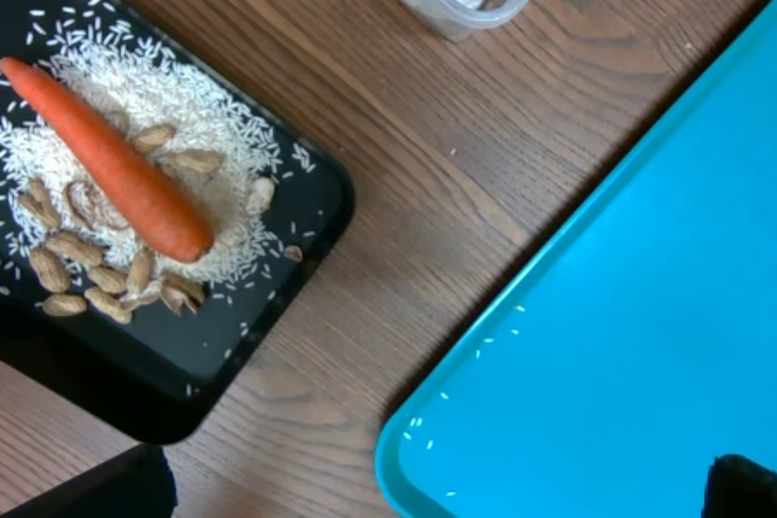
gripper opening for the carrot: 0.9 inches
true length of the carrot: 5.4 inches
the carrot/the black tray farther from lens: the black tray
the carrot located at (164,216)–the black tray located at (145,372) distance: 4.2 inches
